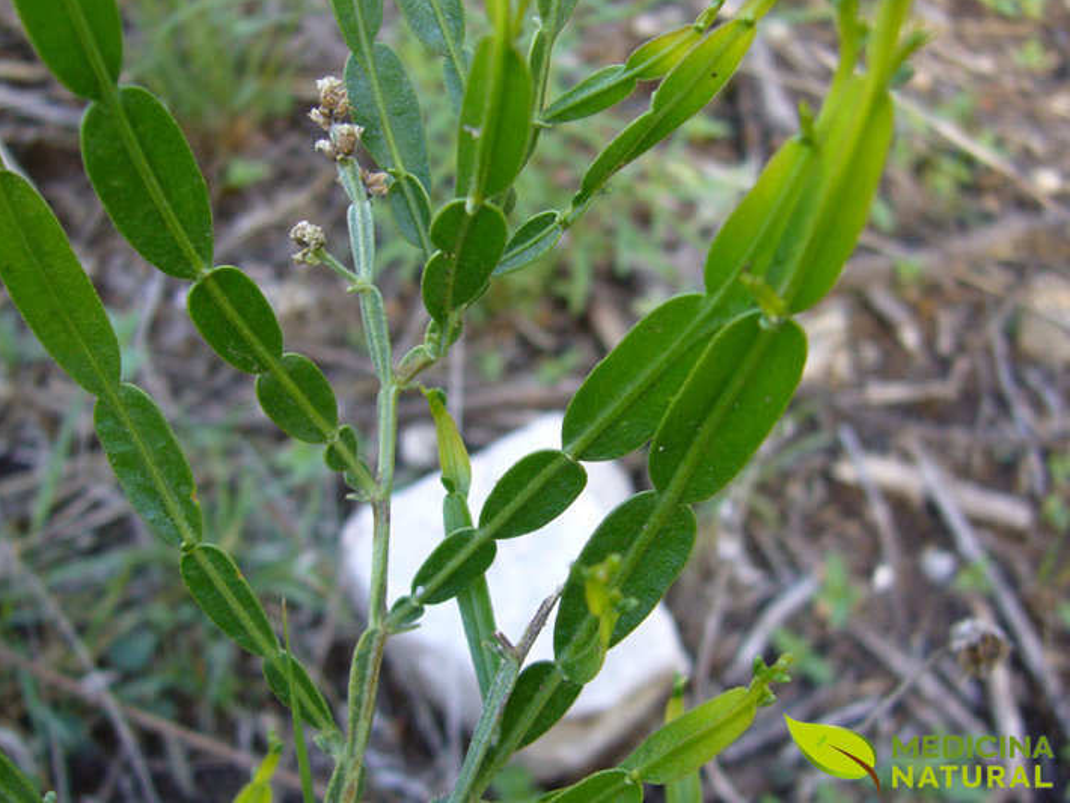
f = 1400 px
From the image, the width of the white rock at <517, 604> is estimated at 10.4 centimeters.
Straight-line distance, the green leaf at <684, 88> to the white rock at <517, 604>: 27.5 centimeters.
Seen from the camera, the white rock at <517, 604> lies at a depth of 44.7 centimeters.
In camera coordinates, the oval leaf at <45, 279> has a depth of 18.7 centimeters.
